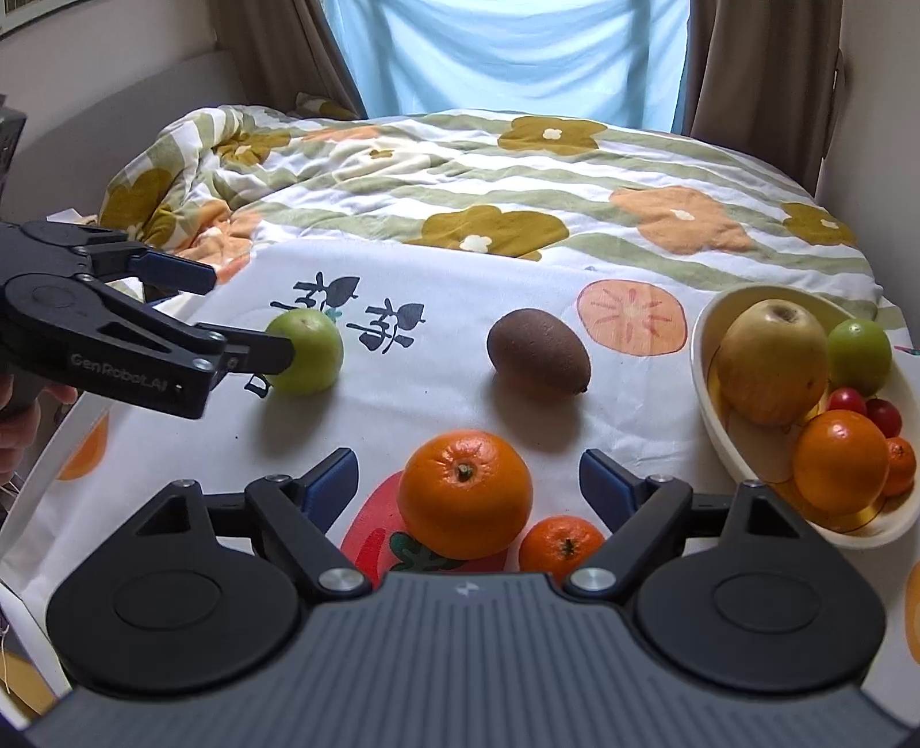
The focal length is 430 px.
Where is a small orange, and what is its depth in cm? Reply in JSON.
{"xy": [557, 544], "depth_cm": 15.6}
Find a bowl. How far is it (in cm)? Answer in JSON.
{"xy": [758, 453], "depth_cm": 19.4}
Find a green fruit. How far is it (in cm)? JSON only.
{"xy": [314, 336], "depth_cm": 23.3}
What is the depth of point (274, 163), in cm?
97.4
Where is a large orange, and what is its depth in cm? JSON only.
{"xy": [464, 499], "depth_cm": 16.0}
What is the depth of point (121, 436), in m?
0.232
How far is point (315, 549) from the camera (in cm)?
6.5
